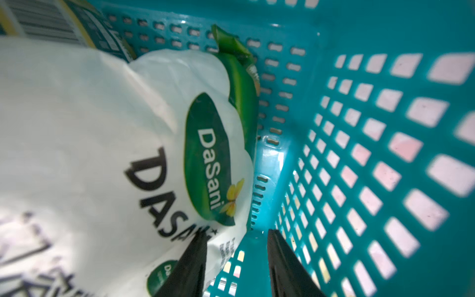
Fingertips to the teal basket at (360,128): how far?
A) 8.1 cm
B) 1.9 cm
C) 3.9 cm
A) 8.1 cm
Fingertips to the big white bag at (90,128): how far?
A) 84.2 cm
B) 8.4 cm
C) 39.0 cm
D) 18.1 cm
B) 8.4 cm
